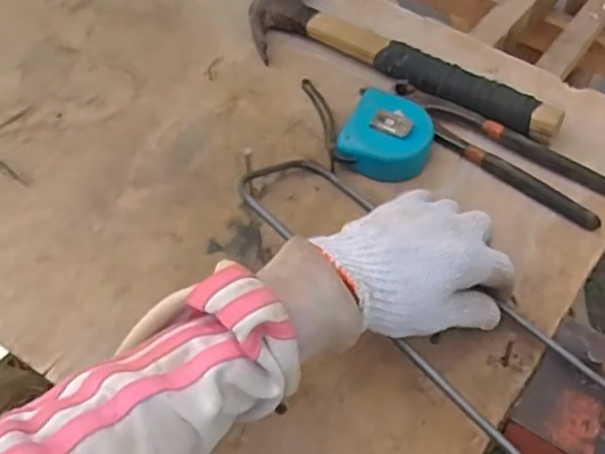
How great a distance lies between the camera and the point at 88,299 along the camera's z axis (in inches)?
21.35

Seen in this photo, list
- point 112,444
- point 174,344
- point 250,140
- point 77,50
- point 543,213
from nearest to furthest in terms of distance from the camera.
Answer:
point 112,444 < point 174,344 < point 543,213 < point 250,140 < point 77,50

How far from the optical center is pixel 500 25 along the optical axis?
2.803 feet

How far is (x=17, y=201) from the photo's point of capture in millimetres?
593

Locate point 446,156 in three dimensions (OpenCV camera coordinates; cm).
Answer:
(13.0, -6.4, 60.7)

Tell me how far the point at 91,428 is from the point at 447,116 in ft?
1.34

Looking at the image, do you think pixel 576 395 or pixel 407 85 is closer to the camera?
pixel 576 395

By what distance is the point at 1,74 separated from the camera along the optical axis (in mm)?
681

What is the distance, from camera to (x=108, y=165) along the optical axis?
61.7 centimetres

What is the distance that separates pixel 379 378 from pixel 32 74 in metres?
0.44

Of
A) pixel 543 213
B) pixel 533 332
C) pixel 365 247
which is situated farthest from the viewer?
pixel 543 213

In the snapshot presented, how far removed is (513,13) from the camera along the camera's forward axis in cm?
86.9

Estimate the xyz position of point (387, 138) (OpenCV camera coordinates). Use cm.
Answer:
(7.3, -7.6, 58.4)

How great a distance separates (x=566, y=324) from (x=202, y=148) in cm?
34.4

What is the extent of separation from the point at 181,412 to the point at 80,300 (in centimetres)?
21.6

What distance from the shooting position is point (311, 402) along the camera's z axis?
1.601 feet

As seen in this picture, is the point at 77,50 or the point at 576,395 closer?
the point at 576,395

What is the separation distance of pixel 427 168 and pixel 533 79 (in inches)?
6.96

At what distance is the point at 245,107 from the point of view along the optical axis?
0.66m

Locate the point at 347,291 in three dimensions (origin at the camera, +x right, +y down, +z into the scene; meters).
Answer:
(0.027, 0.038, 0.404)

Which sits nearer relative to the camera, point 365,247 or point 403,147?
point 365,247

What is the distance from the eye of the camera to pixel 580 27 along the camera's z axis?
2.784ft

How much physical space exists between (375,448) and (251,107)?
33.8 centimetres
